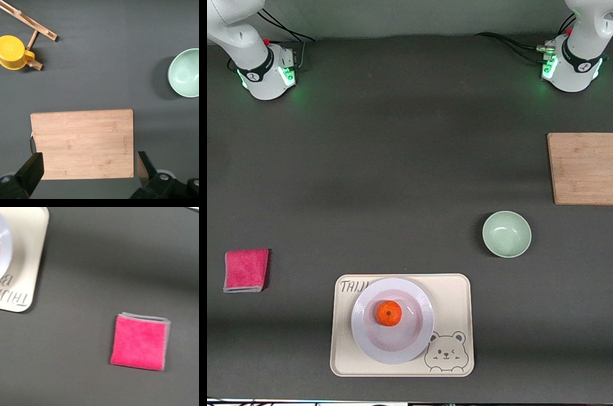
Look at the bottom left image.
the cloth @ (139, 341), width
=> 12.3 centimetres
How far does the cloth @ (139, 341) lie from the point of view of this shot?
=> 56.6 centimetres
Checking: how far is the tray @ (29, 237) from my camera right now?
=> 59.2 centimetres
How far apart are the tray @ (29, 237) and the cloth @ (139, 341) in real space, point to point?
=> 36.1 centimetres
